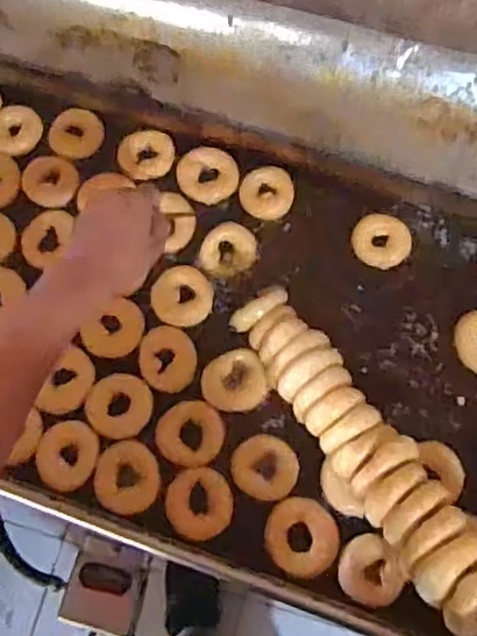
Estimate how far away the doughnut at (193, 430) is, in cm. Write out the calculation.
Opposite edges: (154, 434), (224, 434)
Real size ≈ 7.8 cm
Size in pixels = 224 − 154 = 70 px
Focal length ≈ 680 px
Depth = focal length × real size ÷ size in pixels = 680 × 7.8 ÷ 70 = 75.8 cm
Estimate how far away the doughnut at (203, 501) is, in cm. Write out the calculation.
Opposite edges: (198, 467), (198, 543)
Real size ≈ 8.4 cm
Size in pixels = 543 − 467 = 76 px
Depth = focal length × real size ÷ size in pixels = 680 × 8.4 ÷ 76 = 75.2 cm
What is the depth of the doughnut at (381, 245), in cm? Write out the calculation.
Opposite edges: (350, 242), (412, 242)
Real size ≈ 7.6 cm
Size in pixels = 412 − 350 = 62 px
Depth = focal length × real size ÷ size in pixels = 680 × 7.6 ÷ 62 = 83.4 cm
